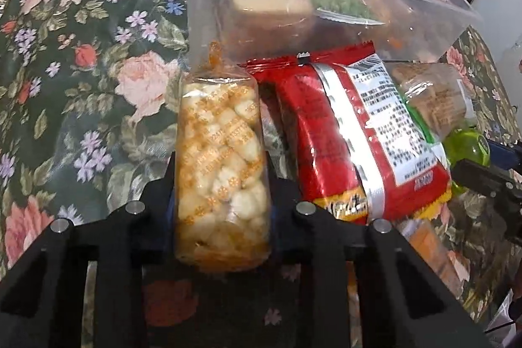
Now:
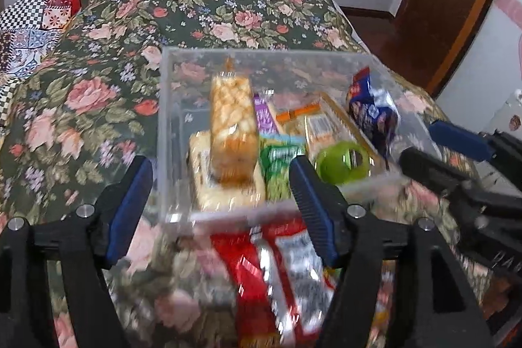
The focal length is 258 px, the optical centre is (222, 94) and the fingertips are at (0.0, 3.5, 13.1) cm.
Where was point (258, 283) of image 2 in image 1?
[323, 109]
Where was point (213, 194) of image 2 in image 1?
out of view
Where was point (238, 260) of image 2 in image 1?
[289, 79]
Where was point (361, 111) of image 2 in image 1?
out of view
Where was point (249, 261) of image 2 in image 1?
[305, 81]
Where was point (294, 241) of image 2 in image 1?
[363, 65]
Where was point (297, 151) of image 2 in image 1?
out of view
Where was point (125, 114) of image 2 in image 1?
out of view
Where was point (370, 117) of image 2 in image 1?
out of view
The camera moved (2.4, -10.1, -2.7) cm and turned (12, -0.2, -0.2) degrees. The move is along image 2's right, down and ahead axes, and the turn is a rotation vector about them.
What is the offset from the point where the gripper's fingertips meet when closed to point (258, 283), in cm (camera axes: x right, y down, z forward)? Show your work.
Match in image 1: (323, 109)
Lens distortion: too large to triangulate
Depth ≈ 14.2 cm
Right of the camera ≈ 2.5 cm
Down from the camera ≈ 13.2 cm
Offset = (right, down, depth) - fingertips = (2.5, 13.2, 14.2) - (0.0, 3.5, 13.1) = (2.5, 9.7, 1.1) cm
Between the fingers? no
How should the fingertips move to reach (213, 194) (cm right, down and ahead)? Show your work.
Match in image 1: out of view, so can't triangulate
Depth ≈ 18.0 cm
Right of the camera ≈ -0.6 cm
Down from the camera ≈ 7.4 cm
Offset = (right, down, depth) - fingertips = (-0.6, 7.4, 18.0) - (0.0, 3.5, 13.1) = (-0.6, 3.9, 4.9) cm
Between the fingers? no
